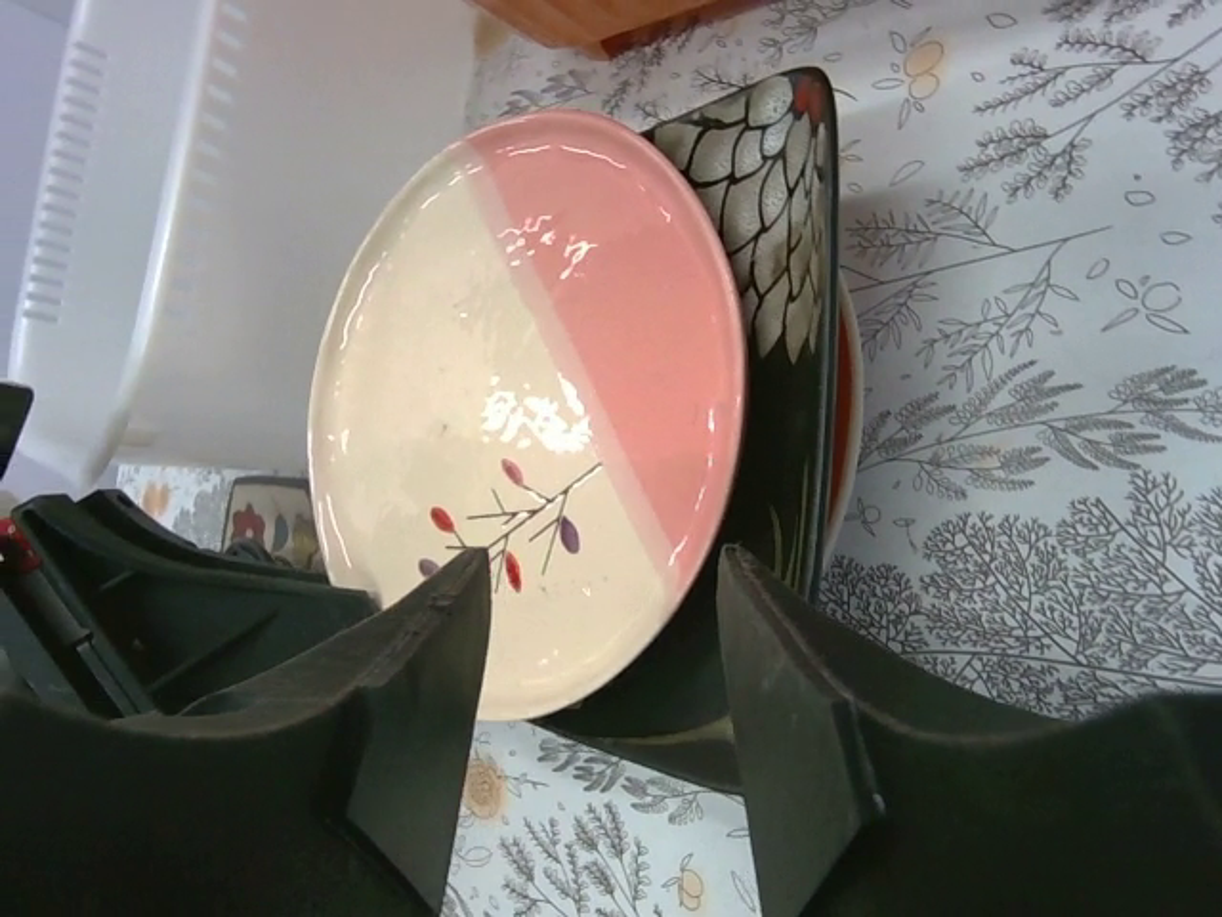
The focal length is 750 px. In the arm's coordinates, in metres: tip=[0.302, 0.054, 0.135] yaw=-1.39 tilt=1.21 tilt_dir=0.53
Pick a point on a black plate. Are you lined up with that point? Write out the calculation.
Black plate: pixel (774, 211)
Where the gripper would land if it went straight down: (862, 585)
Error right in the picture ≈ 0.015 m (as if seen from straight overhead; perspective puts the point's pixel left of the landing spot)
Error up in the picture ≈ 0.092 m
Picture right, in the arm's axes = (cos(yaw), sin(yaw)) = (cos(-1.39), sin(-1.39)) = (0.180, -0.984)
Picture up, in the arm's axes = (-sin(yaw), cos(yaw)) = (0.984, 0.180)
Move = error right * picture right + error up * picture up = 0.015 * (0.180, -0.984) + 0.092 * (0.984, 0.180) = (0.093, 0.002) m
New position = tip + move = (0.302, 0.054) + (0.093, 0.002) = (0.395, 0.056) m
Length of the move = sqrt(0.093^2 + 0.002^2) = 0.093 m
Lined up (within 0.02 m)? 0.093 >= 0.02, so no
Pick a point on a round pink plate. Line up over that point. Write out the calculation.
Round pink plate: pixel (535, 383)
Where the gripper would land if it went straight down: (862, 585)
Error right in the picture ≈ -0.073 m
Error up in the picture ≈ 0.064 m
Picture right, in the arm's axes = (cos(yaw), sin(yaw)) = (cos(-1.39), sin(-1.39)) = (0.180, -0.984)
Picture up, in the arm's axes = (-sin(yaw), cos(yaw)) = (0.984, 0.180)
Move = error right * picture right + error up * picture up = -0.073 * (0.180, -0.984) + 0.064 * (0.984, 0.180) = (0.050, 0.083) m
New position = tip + move = (0.302, 0.054) + (0.050, 0.083) = (0.352, 0.137) m
Length of the move = sqrt(0.050^2 + 0.083^2) = 0.097 m
Lined up already (within 0.02 m)? 0.097 >= 0.02, so no
